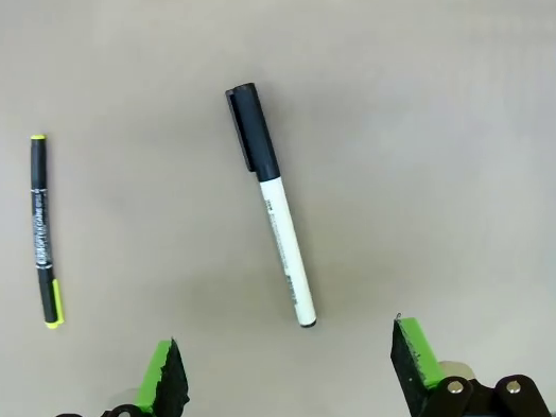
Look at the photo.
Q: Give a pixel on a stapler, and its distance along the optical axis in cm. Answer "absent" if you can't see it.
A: absent
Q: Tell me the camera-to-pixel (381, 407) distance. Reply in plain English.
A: Pixel (381, 407) is at a depth of 23.2 cm.
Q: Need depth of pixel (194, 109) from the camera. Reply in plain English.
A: The depth of pixel (194, 109) is 19.8 cm.
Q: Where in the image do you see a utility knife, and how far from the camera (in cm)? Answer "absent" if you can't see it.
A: absent
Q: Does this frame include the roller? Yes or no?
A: No
